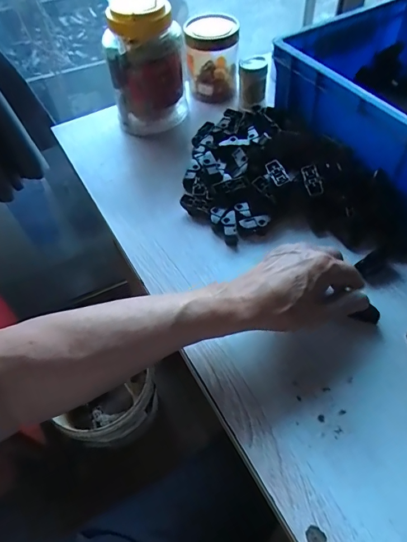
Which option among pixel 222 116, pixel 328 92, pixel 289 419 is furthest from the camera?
pixel 222 116

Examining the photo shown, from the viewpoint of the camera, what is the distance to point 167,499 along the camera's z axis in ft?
1.657

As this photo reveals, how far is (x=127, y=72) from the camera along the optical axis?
0.551m

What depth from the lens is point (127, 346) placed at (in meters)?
0.325

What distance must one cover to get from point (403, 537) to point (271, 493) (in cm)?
10.3

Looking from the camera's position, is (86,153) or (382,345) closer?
(382,345)

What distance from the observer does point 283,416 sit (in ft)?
1.166

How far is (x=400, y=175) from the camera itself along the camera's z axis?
435 millimetres

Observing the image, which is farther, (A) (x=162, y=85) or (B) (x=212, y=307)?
(A) (x=162, y=85)

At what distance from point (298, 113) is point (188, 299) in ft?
1.088

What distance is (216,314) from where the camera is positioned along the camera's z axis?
33.6cm

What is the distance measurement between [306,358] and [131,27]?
469 millimetres

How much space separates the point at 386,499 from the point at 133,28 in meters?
0.592

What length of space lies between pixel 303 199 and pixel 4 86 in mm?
471

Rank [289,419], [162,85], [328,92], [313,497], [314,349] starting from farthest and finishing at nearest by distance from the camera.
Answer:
[162,85]
[328,92]
[314,349]
[289,419]
[313,497]

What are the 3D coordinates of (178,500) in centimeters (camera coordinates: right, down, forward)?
(-3.2, 29.8, 50.2)

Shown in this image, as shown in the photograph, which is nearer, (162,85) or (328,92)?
(328,92)

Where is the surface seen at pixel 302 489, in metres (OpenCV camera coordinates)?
(0.083, 0.182, 0.321)

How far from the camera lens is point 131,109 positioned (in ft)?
1.992

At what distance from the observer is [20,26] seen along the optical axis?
1.218m

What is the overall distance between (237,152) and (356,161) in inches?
6.06

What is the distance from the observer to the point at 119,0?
51.0cm

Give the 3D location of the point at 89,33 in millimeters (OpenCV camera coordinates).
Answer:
(-377, -784, 1272)
